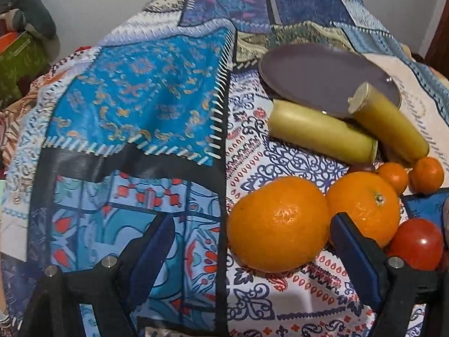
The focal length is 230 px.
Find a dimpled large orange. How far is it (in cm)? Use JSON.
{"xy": [277, 223], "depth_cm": 11.8}
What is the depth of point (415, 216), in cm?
16.6
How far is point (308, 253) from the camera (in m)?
0.123
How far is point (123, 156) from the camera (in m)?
0.170
